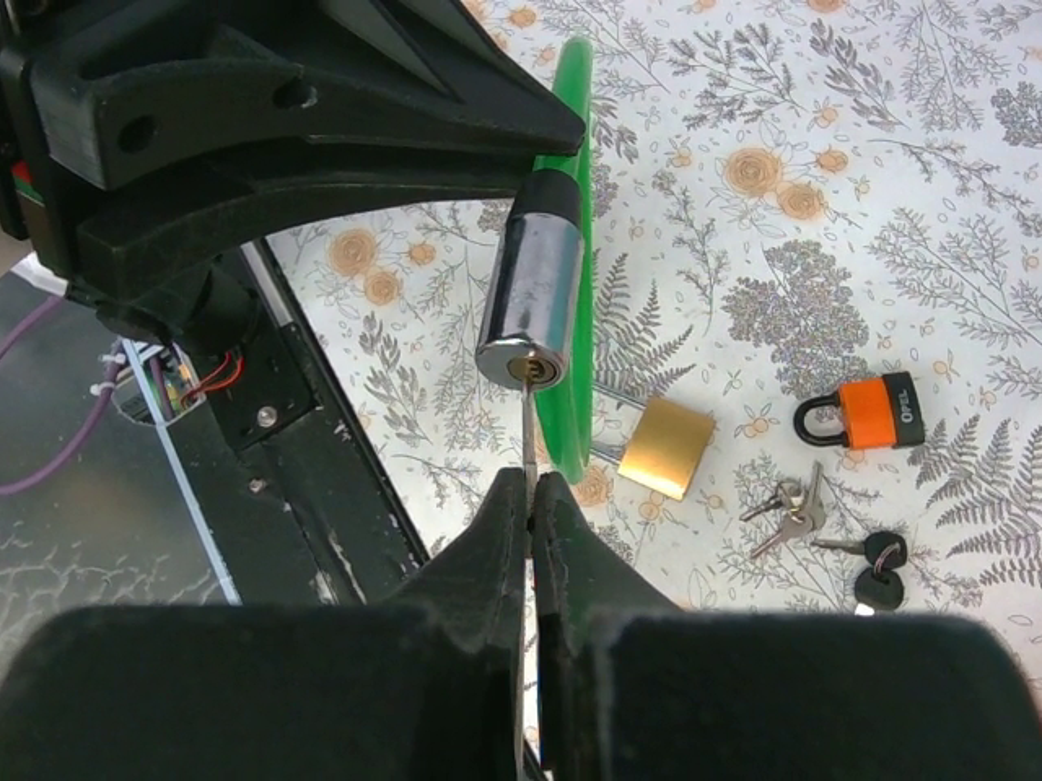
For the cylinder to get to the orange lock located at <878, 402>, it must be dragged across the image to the right.
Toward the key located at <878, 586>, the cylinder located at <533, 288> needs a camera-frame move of 0.20 metres to the right, 0.14 metres down and 0.25 metres forward.
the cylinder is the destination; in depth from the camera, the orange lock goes closer
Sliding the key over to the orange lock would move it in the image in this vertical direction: up.
